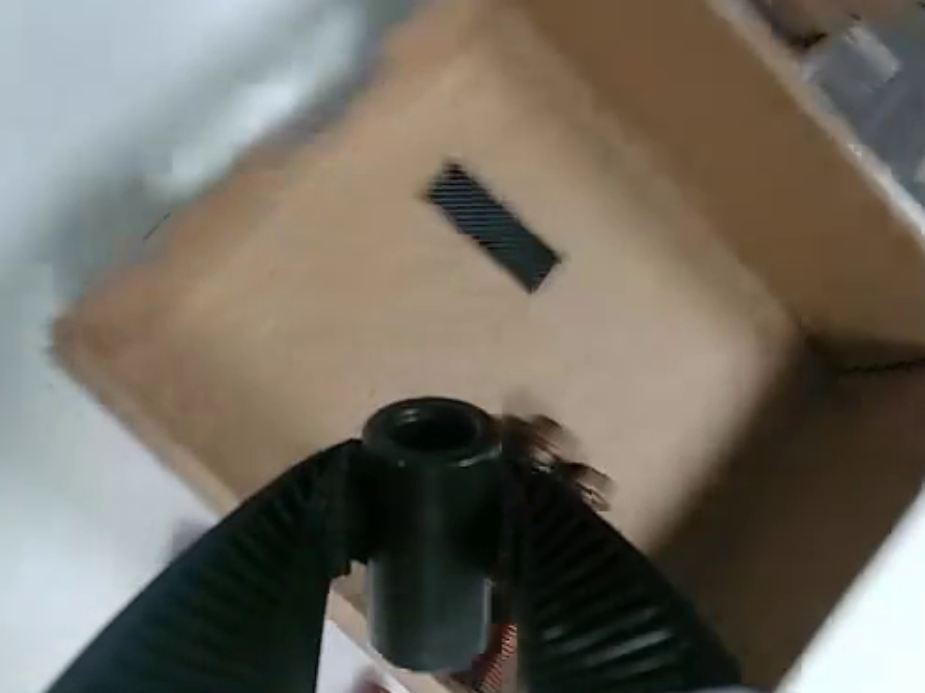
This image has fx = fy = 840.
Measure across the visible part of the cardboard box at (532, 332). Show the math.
True span ≈ 19.8 cm
Edges: (346, 113), (802, 650)
Span in the image = √((802 − 346)² + (650 − 113)²) = 704 px
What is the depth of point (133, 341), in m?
0.241
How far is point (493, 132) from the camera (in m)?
0.278
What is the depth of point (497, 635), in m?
0.251
